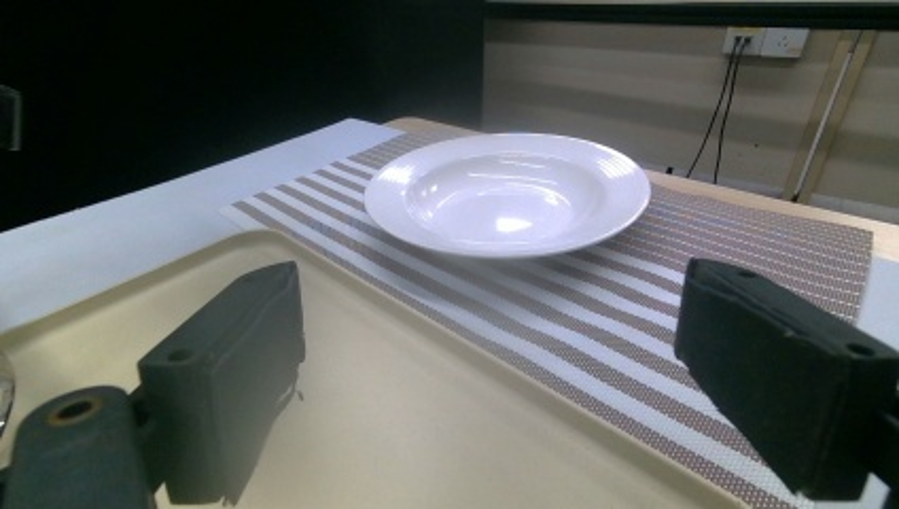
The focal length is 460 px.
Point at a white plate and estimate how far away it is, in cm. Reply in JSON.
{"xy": [490, 196], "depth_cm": 39.2}
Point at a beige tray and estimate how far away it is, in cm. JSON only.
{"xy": [422, 429], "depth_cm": 20.8}
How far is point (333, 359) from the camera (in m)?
0.250
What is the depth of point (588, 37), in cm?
141.6
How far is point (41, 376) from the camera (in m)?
0.254
